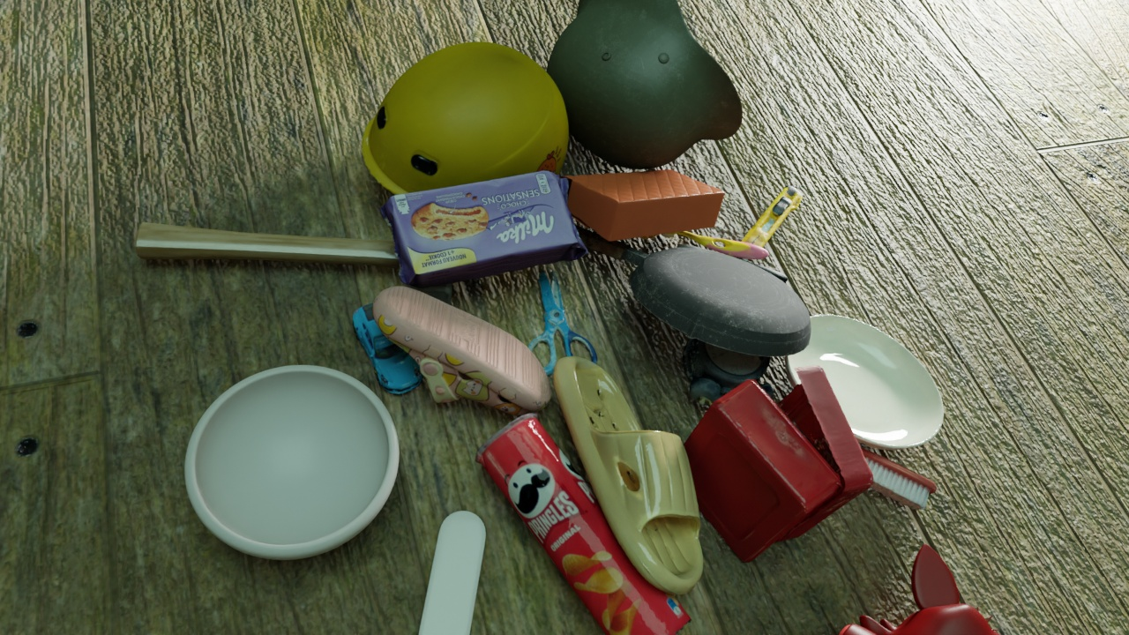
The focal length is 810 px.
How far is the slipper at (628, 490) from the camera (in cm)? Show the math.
Opposite edges: (586, 359), (677, 595)
True size parallel to the image plane ≈ 23.7 cm
Size in pixels = √((677 − 586)² + (595 − 359)²) = 253 px
Depth = focal length × true size ÷ size in pixels = 810 × 23.7 ÷ 253 = 75.9 cm
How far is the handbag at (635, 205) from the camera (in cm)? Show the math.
Opposite edges: (569, 207), (723, 198)
True size parallel to the image plane ≈ 17.8 cm
Size in pixels = √((723 − 569)² + (207 − 198)²) = 154 px
Depth = focal length × true size ÷ size in pixels = 810 × 17.8 ÷ 154 = 93.6 cm
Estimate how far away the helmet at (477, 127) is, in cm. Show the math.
Opposite edges: (363, 133), (569, 133)
True size parallel to the image plane ≈ 23.0 cm
Size in pixels = 569 − 363 = 206 px
Depth = focal length × true size ÷ size in pixels = 810 × 23.0 ÷ 206 = 90.4 cm
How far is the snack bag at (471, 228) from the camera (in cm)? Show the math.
Opposite edges: (395, 248), (572, 215)
True size parallel to the image plane ≈ 18.6 cm
Size in pixels = √((572 − 395)² + (248 − 215)²) = 180 px
Depth = focal length × true size ÷ size in pixels = 810 × 18.6 ÷ 180 = 83.7 cm
